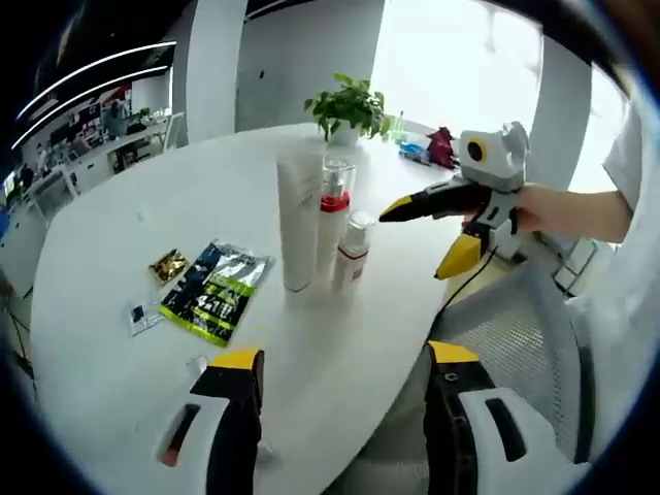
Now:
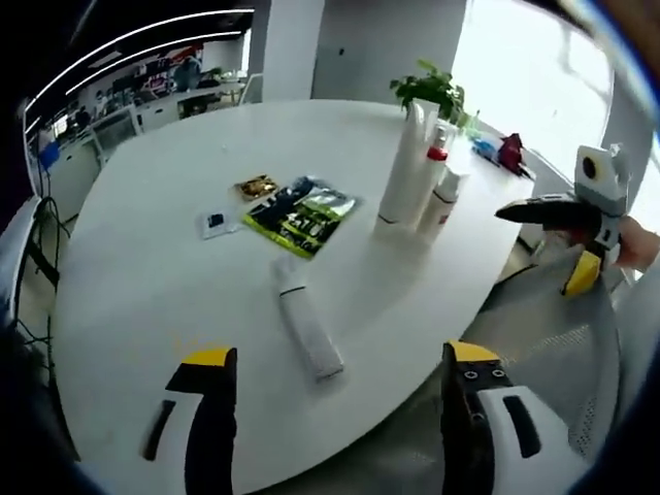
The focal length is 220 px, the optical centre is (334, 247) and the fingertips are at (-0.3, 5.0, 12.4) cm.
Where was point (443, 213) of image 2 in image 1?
[356, 269]
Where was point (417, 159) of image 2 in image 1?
[306, 218]
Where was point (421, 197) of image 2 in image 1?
[325, 257]
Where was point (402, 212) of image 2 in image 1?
[305, 280]
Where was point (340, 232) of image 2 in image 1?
[253, 307]
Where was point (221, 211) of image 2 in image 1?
[140, 303]
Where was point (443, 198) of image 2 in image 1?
[350, 255]
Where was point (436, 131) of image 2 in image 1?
[328, 177]
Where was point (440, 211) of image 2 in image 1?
[351, 269]
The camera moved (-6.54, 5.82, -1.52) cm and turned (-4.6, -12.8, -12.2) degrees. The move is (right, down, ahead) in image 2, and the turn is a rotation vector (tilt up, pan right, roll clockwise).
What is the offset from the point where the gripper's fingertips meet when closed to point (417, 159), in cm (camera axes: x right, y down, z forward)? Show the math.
In image 1: (306, 218)
Lens distortion: too large to triangulate
Estimated depth ≈ 21.1 cm
Right of the camera ≈ 8.9 cm
Down from the camera ≈ -9.5 cm
Offset = (right, down, depth) − fingertips = (8.9, -9.5, 21.1) − (-0.3, 5.0, 12.4) = (9.2, -14.5, 8.7) cm
Would the fingertips close on that exact spot? no
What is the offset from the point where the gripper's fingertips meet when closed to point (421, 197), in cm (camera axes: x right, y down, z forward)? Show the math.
In image 1: (325, 257)
Lens distortion: too large to triangulate
Estimated depth ≈ 26.8 cm
Right of the camera ≈ 11.4 cm
Down from the camera ≈ -6.6 cm
Offset = (right, down, depth) − fingertips = (11.4, -6.6, 26.8) − (-0.3, 5.0, 12.4) = (11.7, -11.6, 14.4) cm
Would the fingertips close on that exact spot? no
